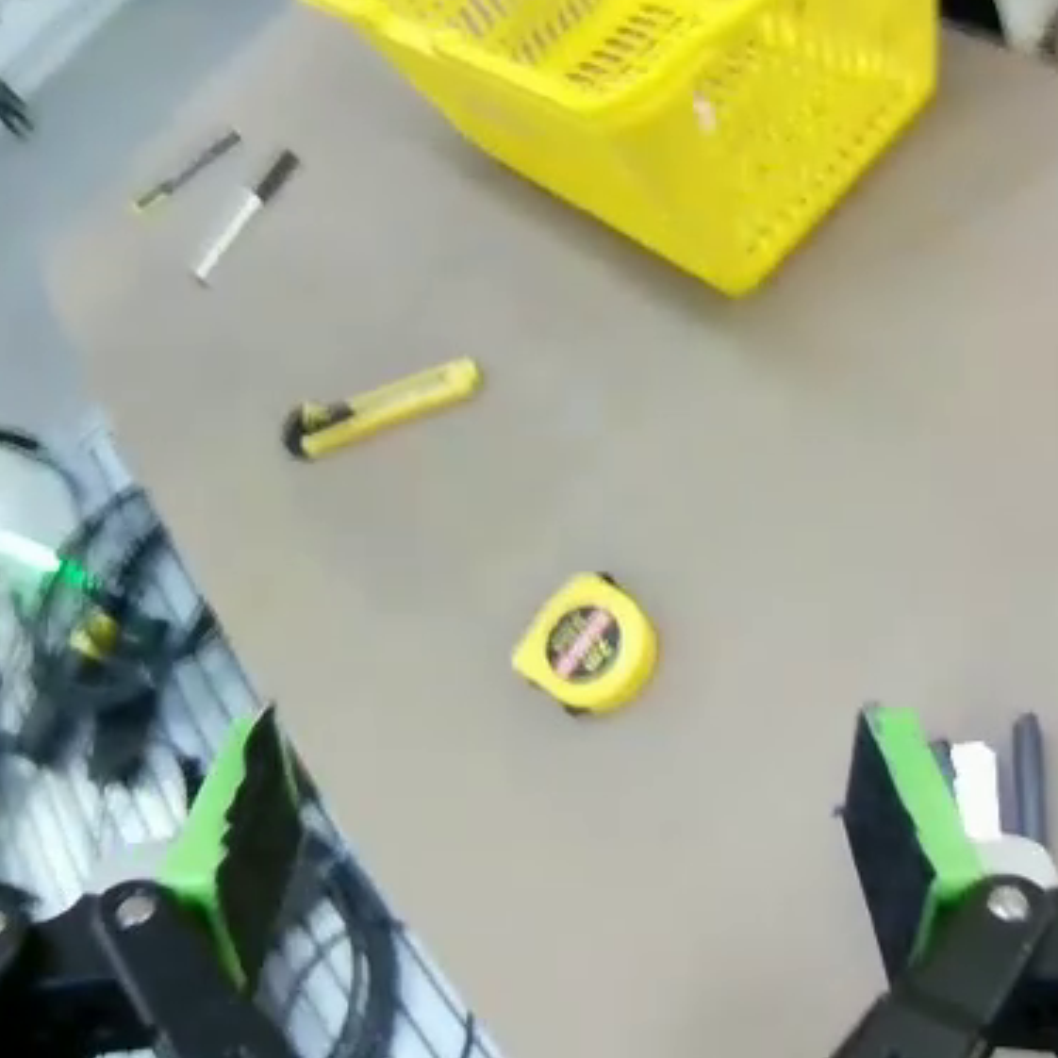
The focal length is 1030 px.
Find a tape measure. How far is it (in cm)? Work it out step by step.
Pixel: (586, 646)
Endpoints: (554, 694), (631, 600)
Apparent span = √((631 − 554)² + (694 − 600)²) = 122 px
True span ≈ 5.7 cm
Distance = focal length × true span / apparent span = 1030 × 5.7 / 122 = 48.1 cm
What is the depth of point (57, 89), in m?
3.85
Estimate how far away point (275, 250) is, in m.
0.79
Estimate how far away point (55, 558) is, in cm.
91.5
